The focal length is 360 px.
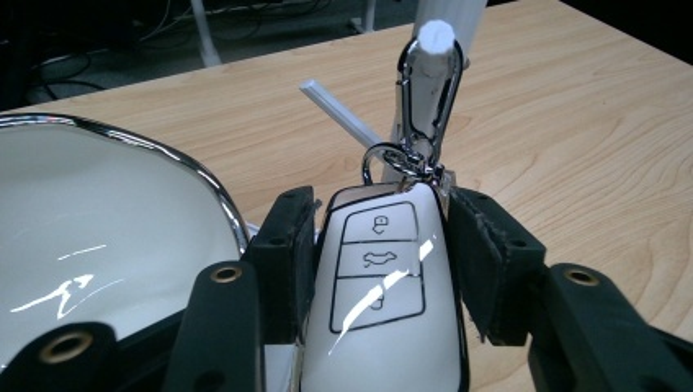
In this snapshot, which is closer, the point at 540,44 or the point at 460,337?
the point at 460,337

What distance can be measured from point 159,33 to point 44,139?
188.7 cm

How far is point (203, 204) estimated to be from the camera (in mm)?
156

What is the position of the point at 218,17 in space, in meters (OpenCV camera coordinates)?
(-0.662, -0.923, 1.814)

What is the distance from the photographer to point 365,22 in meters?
1.735

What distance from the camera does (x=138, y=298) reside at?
0.178 m

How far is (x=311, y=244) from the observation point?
0.094 meters

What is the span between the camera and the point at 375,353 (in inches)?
3.01

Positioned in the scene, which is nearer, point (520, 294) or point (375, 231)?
point (520, 294)

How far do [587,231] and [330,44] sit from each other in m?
0.301

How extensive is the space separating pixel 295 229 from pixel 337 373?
3.2cm

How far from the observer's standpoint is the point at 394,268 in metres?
0.090

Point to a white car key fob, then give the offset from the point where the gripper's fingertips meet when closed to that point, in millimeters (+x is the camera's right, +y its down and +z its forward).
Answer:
[384,286], offset (0, 15, -27)

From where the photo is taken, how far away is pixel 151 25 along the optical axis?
1.634 m

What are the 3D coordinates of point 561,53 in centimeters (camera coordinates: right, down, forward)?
(24.5, -16.4, 40.2)

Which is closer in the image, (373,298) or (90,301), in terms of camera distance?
(373,298)

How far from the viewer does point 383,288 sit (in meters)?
0.087

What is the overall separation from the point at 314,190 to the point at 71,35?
5.840 feet
